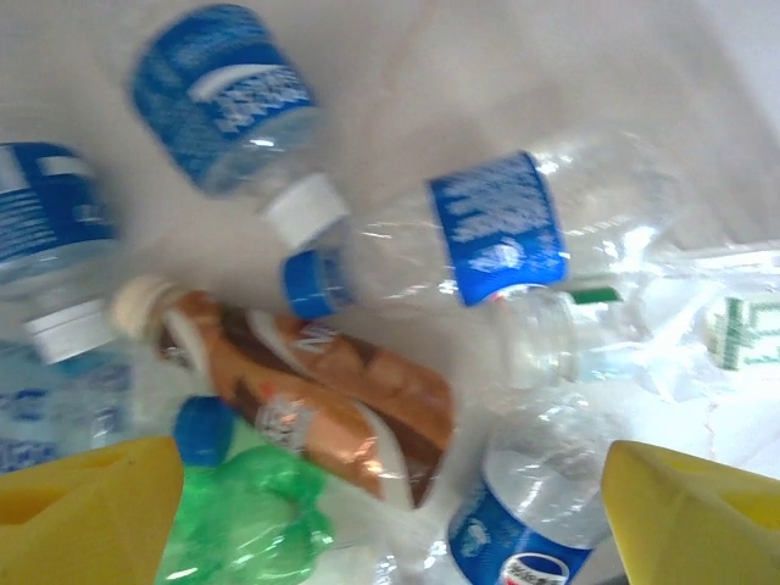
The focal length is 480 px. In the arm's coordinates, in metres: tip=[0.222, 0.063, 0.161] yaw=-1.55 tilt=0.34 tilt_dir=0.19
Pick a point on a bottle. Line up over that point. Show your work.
Bottle: pixel (575, 207)
Spot straight below the gripper: (410, 320)
Offset right in the image ≈ 0.061 m
Offset up in the image ≈ 0.054 m
Image right, in the arm's axes = (cos(yaw), sin(yaw)) = (cos(-1.55), sin(-1.55)) = (0.021, -1.000)
Image up, in the arm's axes = (-sin(yaw), cos(yaw)) = (1.000, 0.021)
Move = offset right × image right + offset up × image up = 0.061 × (0.021, -1.000) + 0.054 × (1.000, 0.021) = (0.055, -0.060) m
Goal = tip + move = (0.222, 0.063) + (0.055, -0.060) = (0.277, 0.003) m
Distance to move = √(0.055² + (-0.060)²) = 0.081 m
Lined up already (within 0.02 m)? 0.081 ≥ 0.02, so no
